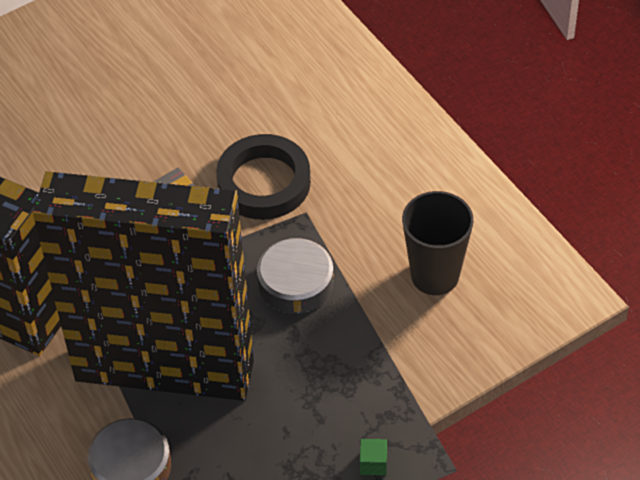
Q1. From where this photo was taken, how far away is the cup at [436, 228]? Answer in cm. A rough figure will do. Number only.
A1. 201

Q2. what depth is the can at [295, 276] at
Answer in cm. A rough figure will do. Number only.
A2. 200

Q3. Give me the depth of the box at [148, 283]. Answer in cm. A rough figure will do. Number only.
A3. 179

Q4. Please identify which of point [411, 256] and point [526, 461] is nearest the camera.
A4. point [411, 256]

